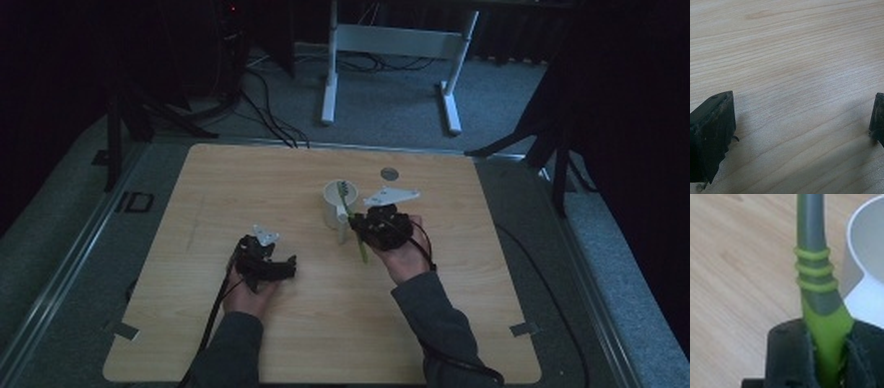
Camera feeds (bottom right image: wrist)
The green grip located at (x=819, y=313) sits 9.8cm from the camera.
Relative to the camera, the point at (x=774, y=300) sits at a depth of 30.5cm.
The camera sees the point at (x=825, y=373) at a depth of 10.3cm.
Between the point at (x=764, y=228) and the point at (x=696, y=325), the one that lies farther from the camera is the point at (x=764, y=228).
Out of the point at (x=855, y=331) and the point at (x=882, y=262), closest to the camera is the point at (x=855, y=331).
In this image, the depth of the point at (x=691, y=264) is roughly 32.6cm.
